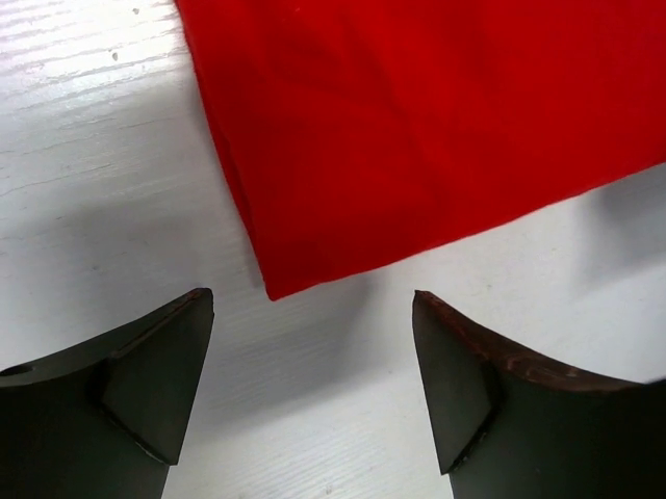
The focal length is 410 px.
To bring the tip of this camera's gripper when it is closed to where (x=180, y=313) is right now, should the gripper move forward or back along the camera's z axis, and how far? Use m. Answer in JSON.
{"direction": "back", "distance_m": 0.029}

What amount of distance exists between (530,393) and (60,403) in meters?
0.076

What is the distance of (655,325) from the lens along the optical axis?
27.0 centimetres

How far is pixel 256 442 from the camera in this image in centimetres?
19.3

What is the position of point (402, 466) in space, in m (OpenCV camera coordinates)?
(0.045, 0.124, 0.236)

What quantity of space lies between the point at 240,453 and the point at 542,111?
0.674 feet

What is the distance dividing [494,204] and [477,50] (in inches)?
2.51

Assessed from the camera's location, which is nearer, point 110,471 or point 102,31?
point 110,471

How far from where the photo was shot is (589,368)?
0.263 metres

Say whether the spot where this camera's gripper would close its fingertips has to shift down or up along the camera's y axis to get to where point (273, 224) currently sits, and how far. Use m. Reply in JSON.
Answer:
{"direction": "up", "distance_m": 0.027}

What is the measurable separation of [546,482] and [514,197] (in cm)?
14.3

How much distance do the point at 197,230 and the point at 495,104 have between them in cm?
12.7

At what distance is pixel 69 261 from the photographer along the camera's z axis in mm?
137

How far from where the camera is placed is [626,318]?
0.256 meters

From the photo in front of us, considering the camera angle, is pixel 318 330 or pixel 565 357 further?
pixel 565 357

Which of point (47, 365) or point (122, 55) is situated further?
point (122, 55)

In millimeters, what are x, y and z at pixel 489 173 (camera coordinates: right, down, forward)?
(70, -34, 174)

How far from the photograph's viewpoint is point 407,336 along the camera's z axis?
20.0 centimetres

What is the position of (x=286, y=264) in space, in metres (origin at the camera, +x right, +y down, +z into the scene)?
(-0.014, 0.004, 0.155)

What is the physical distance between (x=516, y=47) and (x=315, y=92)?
8.3 centimetres

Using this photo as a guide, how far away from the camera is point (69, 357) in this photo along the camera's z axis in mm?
85

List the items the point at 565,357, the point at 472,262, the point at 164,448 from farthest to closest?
the point at 565,357 > the point at 472,262 > the point at 164,448

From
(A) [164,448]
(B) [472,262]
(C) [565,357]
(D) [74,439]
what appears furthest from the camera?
(C) [565,357]

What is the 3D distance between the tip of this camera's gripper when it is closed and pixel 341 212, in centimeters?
3.4

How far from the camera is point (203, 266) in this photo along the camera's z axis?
153 millimetres

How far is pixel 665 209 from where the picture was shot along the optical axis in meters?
0.230

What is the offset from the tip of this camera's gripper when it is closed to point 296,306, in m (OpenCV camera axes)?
(-0.007, 0.005, 0.023)
